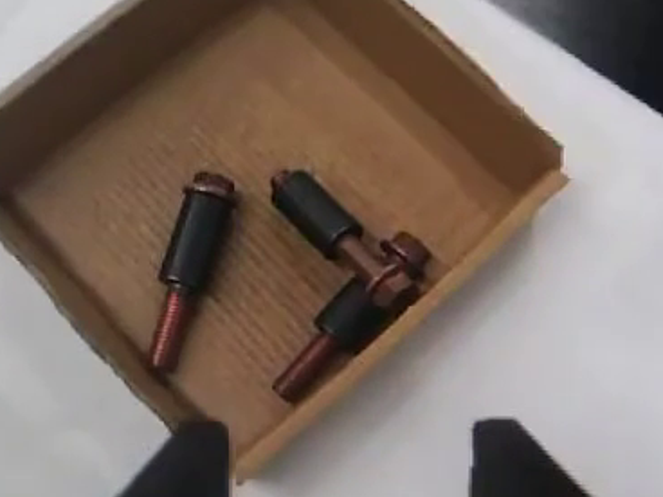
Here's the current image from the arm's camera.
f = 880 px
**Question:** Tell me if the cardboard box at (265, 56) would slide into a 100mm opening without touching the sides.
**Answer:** No

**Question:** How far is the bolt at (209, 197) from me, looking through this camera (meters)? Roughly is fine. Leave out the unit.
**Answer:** 0.32

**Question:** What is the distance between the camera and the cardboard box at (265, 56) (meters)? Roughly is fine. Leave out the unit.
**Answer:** 0.35

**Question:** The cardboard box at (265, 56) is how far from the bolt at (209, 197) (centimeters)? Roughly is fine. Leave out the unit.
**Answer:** 7

